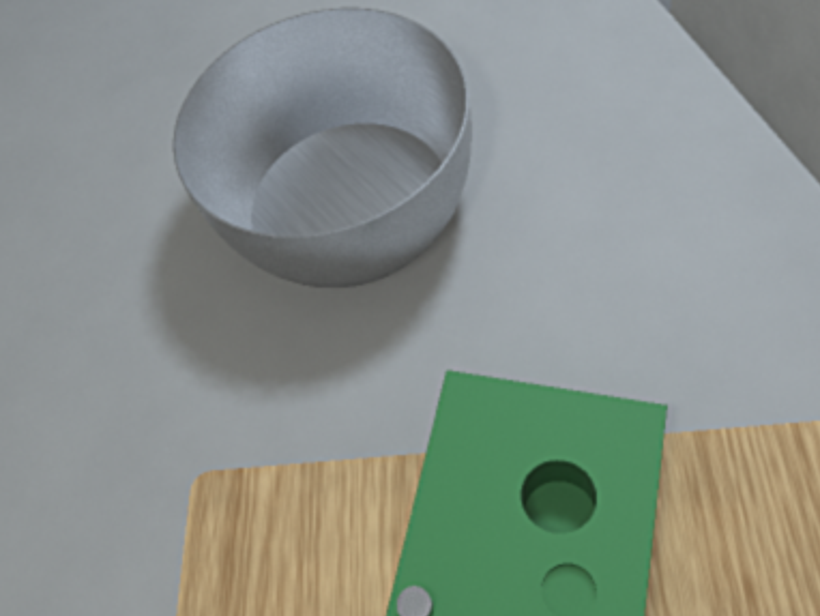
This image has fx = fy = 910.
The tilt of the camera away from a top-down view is 31 deg.
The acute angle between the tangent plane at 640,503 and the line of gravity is 90 deg.
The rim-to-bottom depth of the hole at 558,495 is 3.2 cm.
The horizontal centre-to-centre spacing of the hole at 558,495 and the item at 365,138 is 24.9 cm.
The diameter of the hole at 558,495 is 3.7 cm.
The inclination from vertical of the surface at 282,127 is 26 deg.
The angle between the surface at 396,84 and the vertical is 18 deg.
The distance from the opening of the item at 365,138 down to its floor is 8.7 cm.
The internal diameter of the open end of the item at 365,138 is 17.6 cm.
